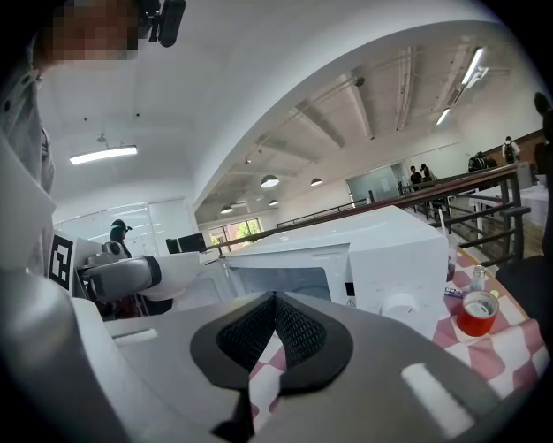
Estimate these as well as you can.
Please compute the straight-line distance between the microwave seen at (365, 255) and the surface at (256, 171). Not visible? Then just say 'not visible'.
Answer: ~450 cm
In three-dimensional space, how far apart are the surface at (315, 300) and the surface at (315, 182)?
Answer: Estimated: 531 cm.
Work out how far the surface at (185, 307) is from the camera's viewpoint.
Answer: 26 cm or so.
